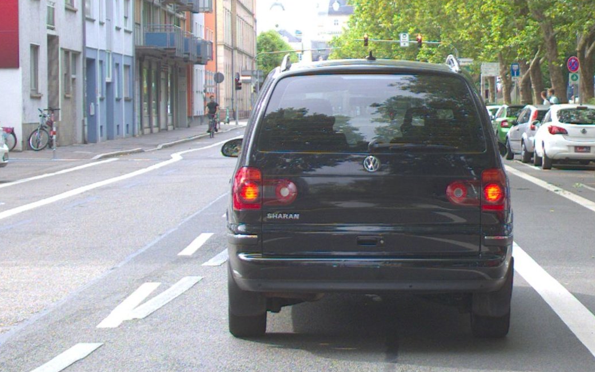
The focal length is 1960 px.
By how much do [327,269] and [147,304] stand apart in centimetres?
334

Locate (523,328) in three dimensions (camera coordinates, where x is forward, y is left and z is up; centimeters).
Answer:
(1151, -133, -83)

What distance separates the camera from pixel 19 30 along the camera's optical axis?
181ft

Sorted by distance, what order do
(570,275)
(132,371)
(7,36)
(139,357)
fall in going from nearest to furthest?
(132,371) < (139,357) < (570,275) < (7,36)

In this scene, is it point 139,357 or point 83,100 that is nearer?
point 139,357

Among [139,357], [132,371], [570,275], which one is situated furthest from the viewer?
[570,275]

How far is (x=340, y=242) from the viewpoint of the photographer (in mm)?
11029

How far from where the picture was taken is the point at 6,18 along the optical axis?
181 ft

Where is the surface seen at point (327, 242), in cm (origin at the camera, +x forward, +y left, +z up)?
(1106, -17, -31)

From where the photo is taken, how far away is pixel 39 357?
36.8ft

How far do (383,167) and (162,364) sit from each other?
5.39 feet

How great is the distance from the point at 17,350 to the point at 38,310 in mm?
2064

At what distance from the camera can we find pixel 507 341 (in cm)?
1154

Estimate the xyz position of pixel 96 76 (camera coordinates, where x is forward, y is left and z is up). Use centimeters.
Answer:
(6717, 686, 373)

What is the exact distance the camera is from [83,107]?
207 feet

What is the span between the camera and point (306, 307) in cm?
1133

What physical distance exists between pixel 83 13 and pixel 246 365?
5287cm

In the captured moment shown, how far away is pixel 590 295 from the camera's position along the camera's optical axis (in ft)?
48.6

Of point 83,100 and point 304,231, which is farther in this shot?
point 83,100

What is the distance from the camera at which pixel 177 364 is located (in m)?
11.0

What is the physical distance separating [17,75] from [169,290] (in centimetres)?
4086

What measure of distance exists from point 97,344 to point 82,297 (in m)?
2.82

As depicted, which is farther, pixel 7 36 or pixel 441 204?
pixel 7 36
